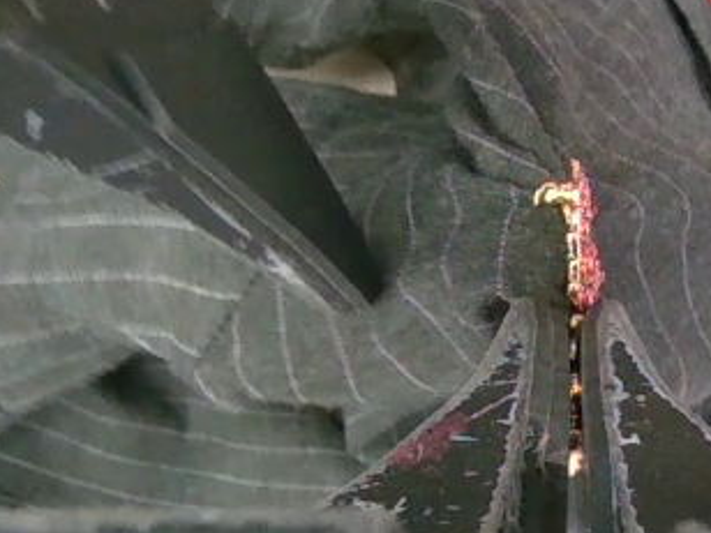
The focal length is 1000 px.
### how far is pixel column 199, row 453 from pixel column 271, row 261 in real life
193 mm

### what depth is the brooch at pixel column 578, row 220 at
144 mm

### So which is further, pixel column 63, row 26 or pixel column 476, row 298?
Pixel column 476, row 298

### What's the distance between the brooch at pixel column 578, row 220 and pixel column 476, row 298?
25 mm

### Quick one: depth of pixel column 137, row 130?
134 mm

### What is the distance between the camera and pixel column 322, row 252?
163 mm

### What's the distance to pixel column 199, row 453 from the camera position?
345 mm

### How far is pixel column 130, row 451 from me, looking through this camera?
347 mm

